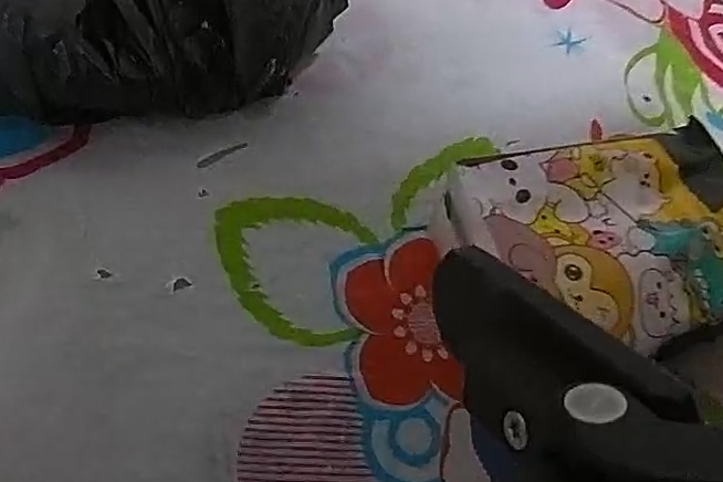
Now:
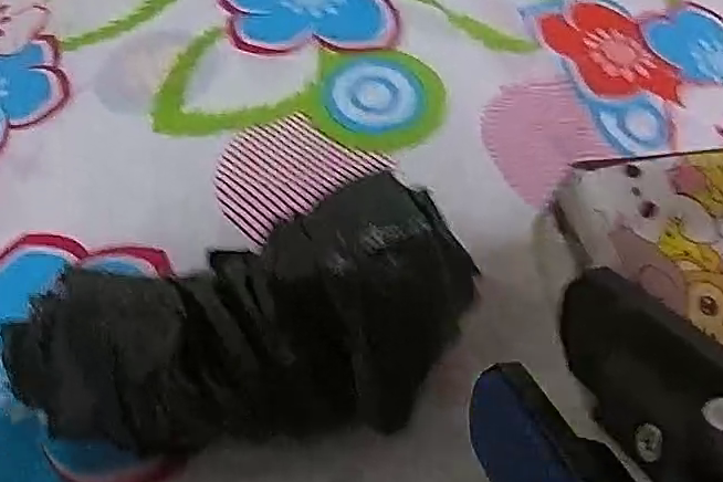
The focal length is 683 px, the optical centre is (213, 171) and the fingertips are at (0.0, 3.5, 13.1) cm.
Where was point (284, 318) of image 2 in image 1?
out of view
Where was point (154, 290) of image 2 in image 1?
out of view
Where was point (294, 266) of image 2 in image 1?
out of view
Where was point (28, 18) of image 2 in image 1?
out of view
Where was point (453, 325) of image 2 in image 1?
[328, 22]
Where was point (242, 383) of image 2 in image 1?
[138, 50]
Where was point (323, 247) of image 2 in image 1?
out of view
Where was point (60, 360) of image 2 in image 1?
out of view
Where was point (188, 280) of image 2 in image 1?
out of view
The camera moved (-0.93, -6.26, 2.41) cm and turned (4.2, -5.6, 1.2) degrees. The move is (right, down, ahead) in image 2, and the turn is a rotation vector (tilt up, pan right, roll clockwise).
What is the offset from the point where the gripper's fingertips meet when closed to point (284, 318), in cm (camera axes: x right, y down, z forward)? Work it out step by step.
In image 1: out of view, so can't triangulate
Estimated depth ≈ 13.8 cm
Right of the camera = (x − centre x) × depth / focal length = (284 − 213) × 13.8 / 683 = 1.4 cm
Down from the camera = (y − centre y) × depth / focal length = (318 − 171) × 13.8 / 683 = 3.0 cm
From the fingertips = (right, down, depth) − fingertips = (1.4, 3.0, 13.8) − (0.0, 3.5, 13.1) = (1.4, -0.5, 0.7) cm
Between the fingers? maybe
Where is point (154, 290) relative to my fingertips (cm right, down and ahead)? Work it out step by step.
In image 1: out of view, so can't triangulate
Estimated depth ≈ 14.9 cm
Right of the camera = (x − centre x) × depth / focal length = (154 − 213) × 14.9 / 683 = -1.3 cm
Down from the camera = (y − centre y) × depth / focal length = (290 − 171) × 14.9 / 683 = 2.6 cm
From the fingertips = (right, down, depth) − fingertips = (-1.3, 2.6, 14.9) − (0.0, 3.5, 13.1) = (-1.3, -0.9, 1.8) cm
Between the fingers? no
